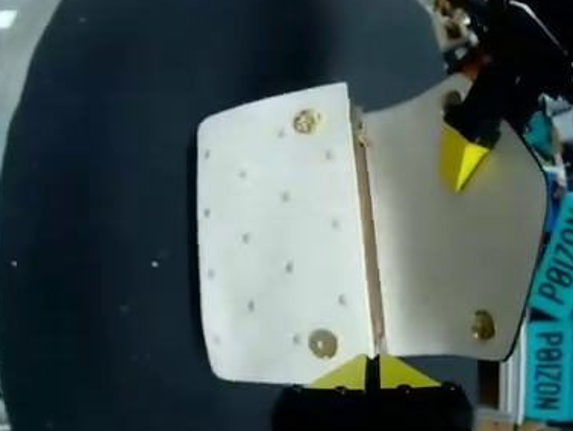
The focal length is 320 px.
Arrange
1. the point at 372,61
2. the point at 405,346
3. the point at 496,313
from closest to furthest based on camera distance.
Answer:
the point at 496,313 → the point at 405,346 → the point at 372,61

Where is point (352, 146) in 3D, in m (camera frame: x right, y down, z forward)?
(0.042, -0.045, 0.202)

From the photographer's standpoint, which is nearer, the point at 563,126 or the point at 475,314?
the point at 475,314

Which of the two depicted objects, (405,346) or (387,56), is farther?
(387,56)

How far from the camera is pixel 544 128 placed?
1.718 m

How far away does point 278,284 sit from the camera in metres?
0.207

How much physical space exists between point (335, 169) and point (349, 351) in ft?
0.375

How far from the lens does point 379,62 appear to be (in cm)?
46.3

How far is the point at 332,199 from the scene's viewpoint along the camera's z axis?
0.201 meters

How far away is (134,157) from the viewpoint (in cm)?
24.7

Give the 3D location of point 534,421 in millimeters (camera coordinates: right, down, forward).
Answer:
(744, 674, 639)

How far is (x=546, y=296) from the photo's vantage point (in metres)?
0.656

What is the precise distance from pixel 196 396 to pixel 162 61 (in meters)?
0.297

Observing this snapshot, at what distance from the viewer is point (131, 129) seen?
24.8 cm

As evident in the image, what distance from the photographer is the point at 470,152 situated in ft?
0.516

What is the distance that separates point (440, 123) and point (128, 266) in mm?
252

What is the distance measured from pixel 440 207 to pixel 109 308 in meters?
0.252

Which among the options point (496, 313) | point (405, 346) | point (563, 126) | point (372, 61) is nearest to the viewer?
point (496, 313)

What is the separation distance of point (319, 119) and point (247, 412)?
0.833ft

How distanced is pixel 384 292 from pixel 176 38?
30.6cm

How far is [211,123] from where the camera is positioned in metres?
0.257

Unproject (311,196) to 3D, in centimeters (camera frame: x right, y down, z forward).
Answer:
(1.6, -1.2, 20.7)

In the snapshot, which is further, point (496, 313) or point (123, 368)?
point (123, 368)
